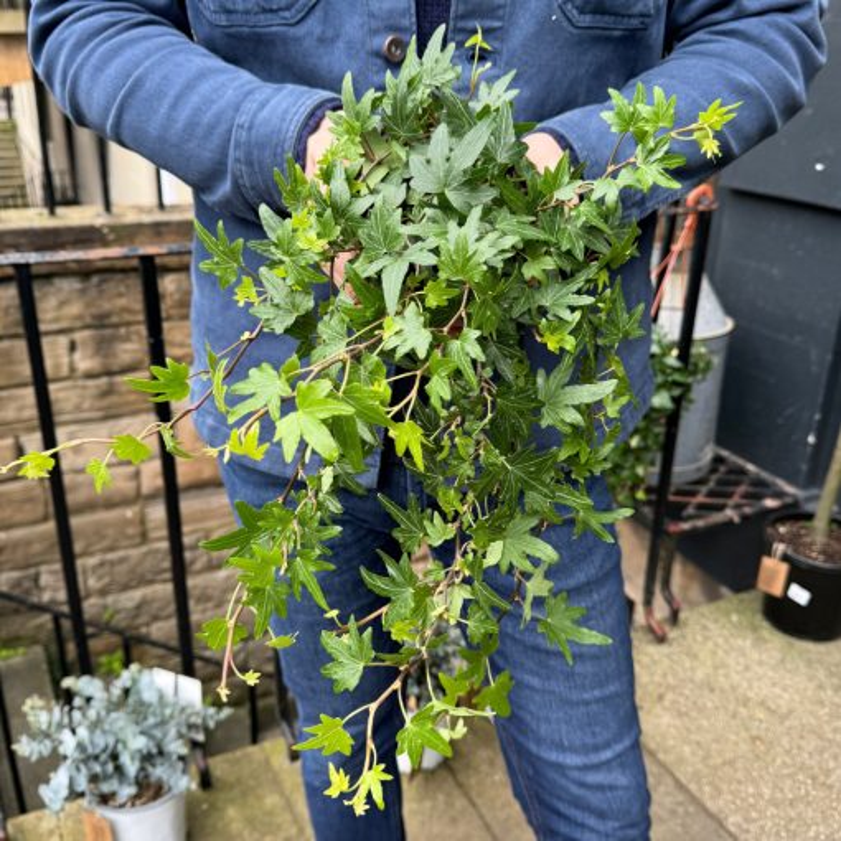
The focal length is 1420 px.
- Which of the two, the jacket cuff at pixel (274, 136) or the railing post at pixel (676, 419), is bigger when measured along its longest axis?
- the railing post
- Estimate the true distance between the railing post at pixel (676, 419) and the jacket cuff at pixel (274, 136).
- 3.5 ft
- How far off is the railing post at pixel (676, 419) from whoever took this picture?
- 7.5 ft
